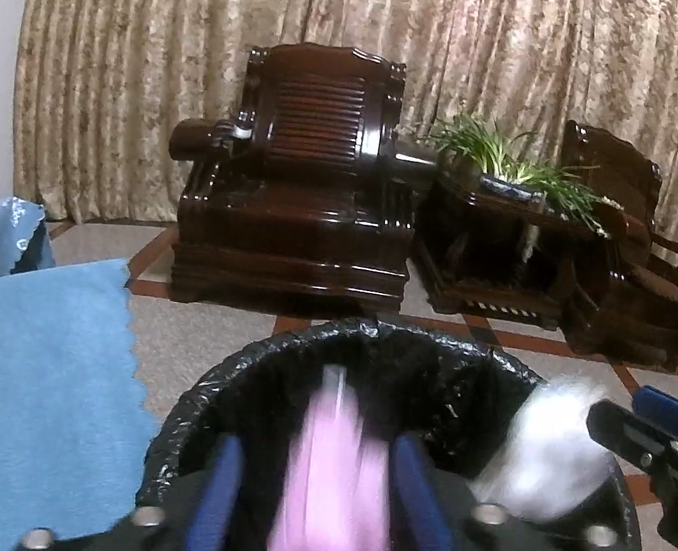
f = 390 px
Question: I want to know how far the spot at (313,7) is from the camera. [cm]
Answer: 155.3 cm

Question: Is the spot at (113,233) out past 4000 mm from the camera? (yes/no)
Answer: no

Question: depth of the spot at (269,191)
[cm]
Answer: 147.1 cm

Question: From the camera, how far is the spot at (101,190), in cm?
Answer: 191.9 cm

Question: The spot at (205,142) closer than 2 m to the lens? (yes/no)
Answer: yes

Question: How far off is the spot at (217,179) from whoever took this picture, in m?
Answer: 1.261 m

